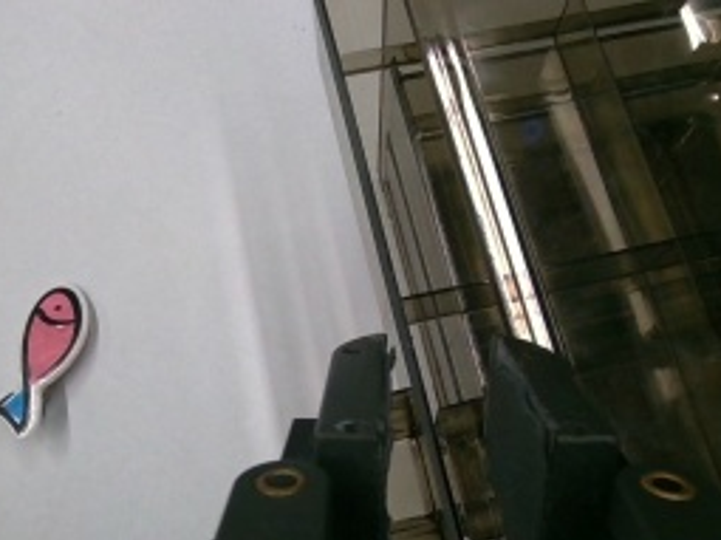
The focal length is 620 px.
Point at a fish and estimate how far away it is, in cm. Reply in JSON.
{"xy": [52, 340], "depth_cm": 21.3}
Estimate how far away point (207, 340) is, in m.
0.219
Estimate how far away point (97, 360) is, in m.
0.218
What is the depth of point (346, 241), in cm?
23.0
